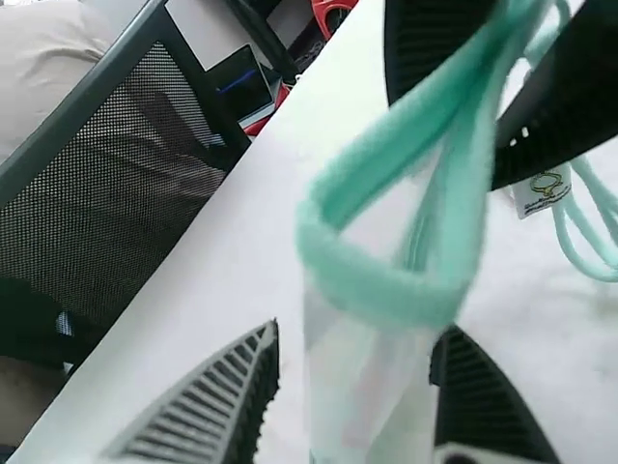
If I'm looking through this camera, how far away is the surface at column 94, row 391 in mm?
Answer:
Approximately 471 millimetres
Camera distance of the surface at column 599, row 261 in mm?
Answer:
Approximately 231 millimetres
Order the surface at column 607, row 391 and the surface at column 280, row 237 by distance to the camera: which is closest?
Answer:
The surface at column 607, row 391
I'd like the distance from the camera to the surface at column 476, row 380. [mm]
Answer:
Approximately 95 millimetres
